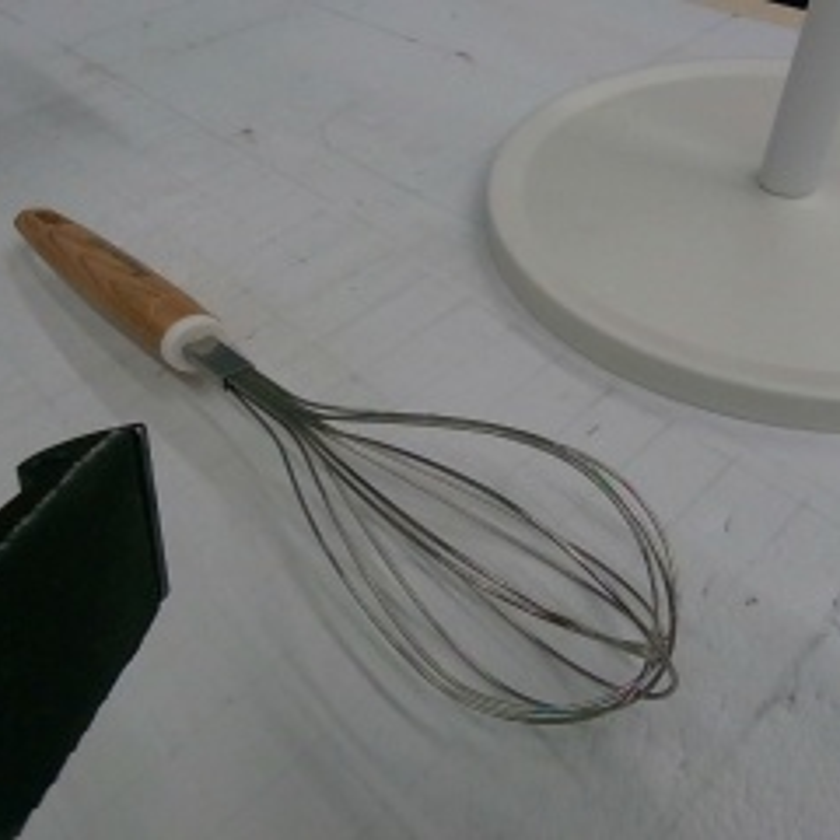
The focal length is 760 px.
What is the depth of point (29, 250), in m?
0.285
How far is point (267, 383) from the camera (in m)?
0.209
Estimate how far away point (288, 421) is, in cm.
20.7
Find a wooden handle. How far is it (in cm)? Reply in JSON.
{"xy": [155, 313], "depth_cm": 21.4}
